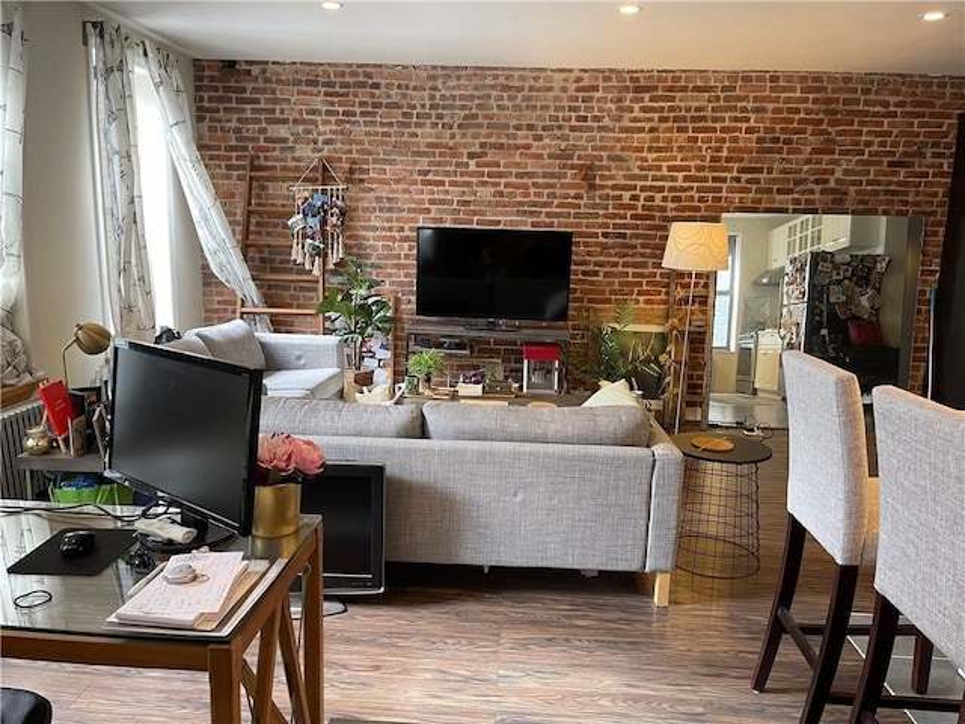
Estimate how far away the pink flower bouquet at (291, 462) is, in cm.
160.9
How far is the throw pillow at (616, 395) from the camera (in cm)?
329.7
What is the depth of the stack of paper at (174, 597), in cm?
130.3
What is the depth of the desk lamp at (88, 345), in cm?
252.9
